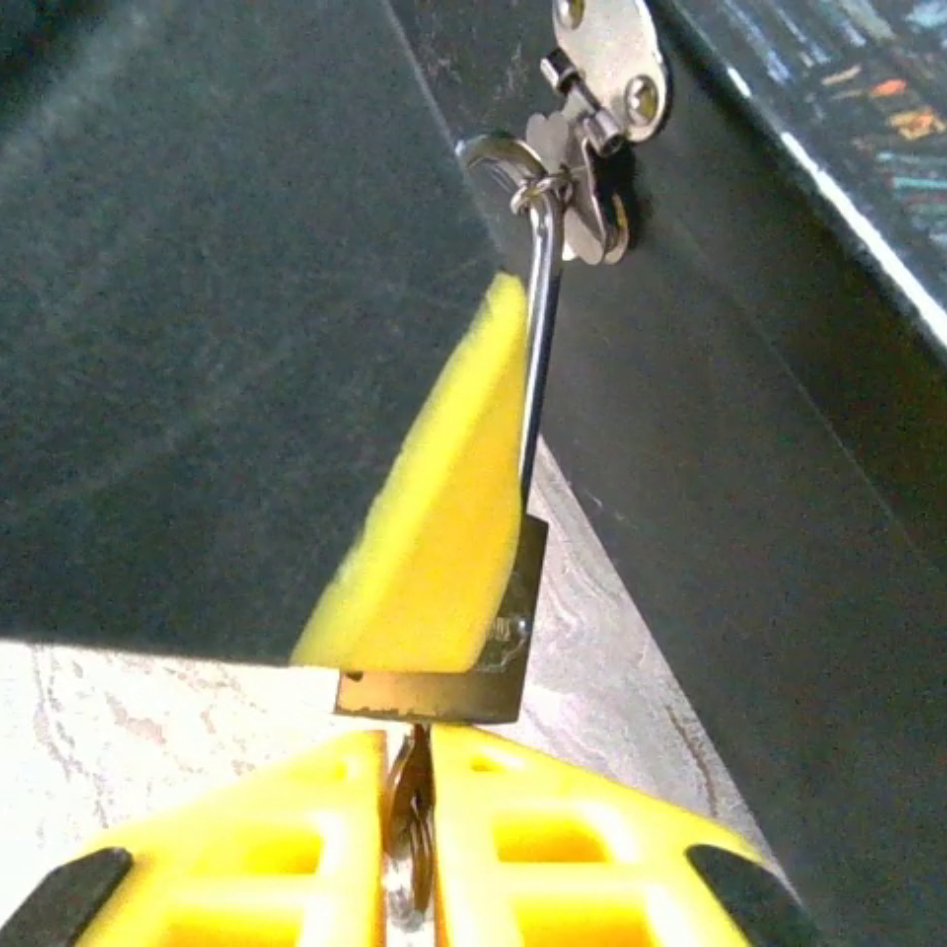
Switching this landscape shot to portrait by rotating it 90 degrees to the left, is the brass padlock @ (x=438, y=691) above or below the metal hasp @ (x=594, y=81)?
below
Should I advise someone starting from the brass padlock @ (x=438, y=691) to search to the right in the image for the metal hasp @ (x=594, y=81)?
yes
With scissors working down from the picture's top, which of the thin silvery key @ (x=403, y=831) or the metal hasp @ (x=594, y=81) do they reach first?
the metal hasp
